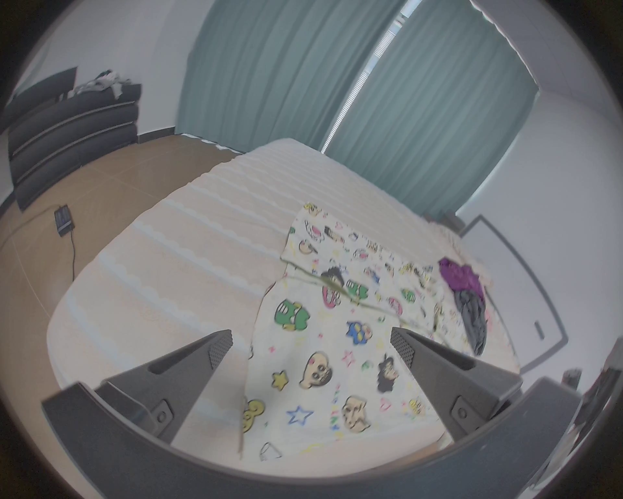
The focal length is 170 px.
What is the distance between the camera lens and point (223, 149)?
155.3 cm

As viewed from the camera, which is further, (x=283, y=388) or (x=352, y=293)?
(x=352, y=293)

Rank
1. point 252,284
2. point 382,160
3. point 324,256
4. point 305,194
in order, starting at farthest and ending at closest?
point 382,160, point 305,194, point 324,256, point 252,284

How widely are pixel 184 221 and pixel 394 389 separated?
43.0 centimetres

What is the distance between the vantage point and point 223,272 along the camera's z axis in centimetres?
22.2

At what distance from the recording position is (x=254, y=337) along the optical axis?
18.0 cm

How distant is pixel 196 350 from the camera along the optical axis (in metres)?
0.060

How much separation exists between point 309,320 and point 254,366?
9.2 centimetres

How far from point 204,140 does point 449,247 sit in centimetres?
265.7

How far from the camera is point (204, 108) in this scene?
3.933ft

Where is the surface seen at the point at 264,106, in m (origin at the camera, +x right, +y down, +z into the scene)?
(-0.412, -1.286, 1.210)

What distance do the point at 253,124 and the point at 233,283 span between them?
171.4cm

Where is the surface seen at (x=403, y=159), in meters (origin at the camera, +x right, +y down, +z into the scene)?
(0.895, -0.867, 1.381)

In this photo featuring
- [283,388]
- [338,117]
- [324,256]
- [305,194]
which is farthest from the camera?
[338,117]

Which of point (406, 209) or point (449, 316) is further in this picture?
point (406, 209)

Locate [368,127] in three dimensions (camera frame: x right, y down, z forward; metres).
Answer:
(0.512, -1.071, 1.234)

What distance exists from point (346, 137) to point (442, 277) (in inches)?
52.89

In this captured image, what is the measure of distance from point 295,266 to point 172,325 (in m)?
0.199

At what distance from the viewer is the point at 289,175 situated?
0.579 metres

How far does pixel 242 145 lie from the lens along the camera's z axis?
4.844 ft

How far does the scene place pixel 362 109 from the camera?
1.134m

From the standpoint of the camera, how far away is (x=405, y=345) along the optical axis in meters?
0.072

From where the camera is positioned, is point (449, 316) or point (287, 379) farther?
point (449, 316)
